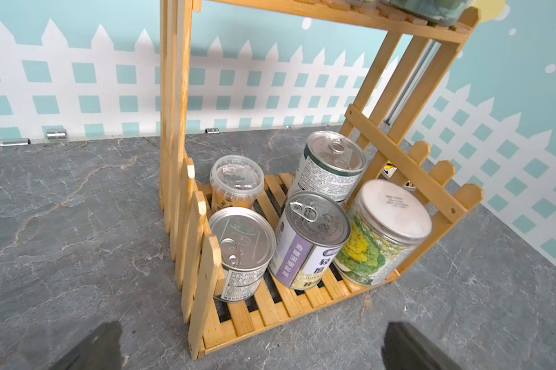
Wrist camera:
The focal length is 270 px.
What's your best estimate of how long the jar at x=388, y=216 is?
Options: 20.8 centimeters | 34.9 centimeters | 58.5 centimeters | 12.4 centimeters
12.4 centimeters

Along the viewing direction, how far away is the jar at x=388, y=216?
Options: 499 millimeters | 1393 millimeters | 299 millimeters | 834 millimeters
299 millimeters

